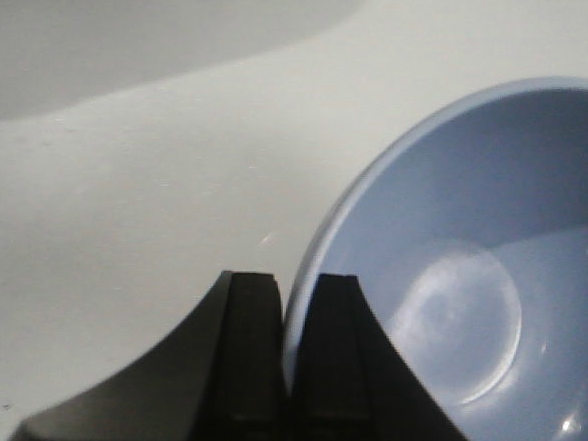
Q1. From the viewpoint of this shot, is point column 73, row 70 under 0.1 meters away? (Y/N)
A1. N

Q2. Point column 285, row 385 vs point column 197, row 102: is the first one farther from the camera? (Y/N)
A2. N

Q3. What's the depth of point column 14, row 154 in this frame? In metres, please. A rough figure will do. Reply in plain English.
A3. Around 0.25 meters.

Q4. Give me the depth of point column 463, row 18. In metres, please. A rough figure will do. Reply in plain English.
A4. Roughly 0.30 meters from the viewpoint.

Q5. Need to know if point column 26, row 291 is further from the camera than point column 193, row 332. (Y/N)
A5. Y

